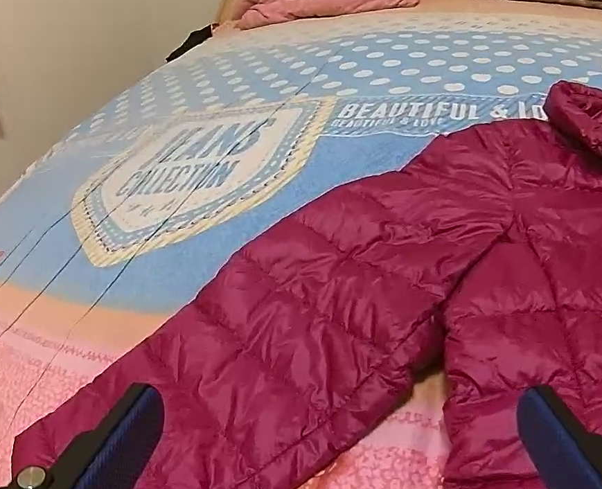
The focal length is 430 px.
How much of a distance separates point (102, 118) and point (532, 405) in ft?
2.949

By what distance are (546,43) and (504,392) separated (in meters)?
0.735

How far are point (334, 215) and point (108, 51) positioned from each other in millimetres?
1886

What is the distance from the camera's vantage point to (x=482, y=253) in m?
0.247

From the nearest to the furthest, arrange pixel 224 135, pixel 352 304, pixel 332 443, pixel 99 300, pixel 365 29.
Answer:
1. pixel 332 443
2. pixel 352 304
3. pixel 99 300
4. pixel 224 135
5. pixel 365 29

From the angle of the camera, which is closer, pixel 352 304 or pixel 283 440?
pixel 283 440

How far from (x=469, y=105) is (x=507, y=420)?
410 mm

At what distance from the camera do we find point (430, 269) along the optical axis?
24.7cm

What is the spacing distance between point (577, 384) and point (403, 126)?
13.63 inches

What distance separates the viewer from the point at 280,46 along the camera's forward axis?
2.879ft

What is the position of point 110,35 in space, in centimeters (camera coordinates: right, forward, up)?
(-90.2, 168.2, 97.2)

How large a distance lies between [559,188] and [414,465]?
232 mm

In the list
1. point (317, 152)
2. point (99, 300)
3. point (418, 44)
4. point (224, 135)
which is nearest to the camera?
point (99, 300)

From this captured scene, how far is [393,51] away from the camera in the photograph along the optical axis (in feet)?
2.284

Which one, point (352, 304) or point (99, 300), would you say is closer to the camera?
point (352, 304)

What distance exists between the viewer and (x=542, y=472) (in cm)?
8.2

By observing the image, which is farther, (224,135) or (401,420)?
(224,135)

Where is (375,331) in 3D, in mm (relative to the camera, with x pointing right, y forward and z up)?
(40, 224, -47)

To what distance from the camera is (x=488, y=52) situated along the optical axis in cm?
61.9

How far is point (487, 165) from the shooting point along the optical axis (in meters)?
0.314

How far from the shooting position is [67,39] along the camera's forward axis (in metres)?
1.457

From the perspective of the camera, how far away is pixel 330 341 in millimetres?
234

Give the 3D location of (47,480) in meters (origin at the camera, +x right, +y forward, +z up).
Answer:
(-0.052, 0.065, -0.046)
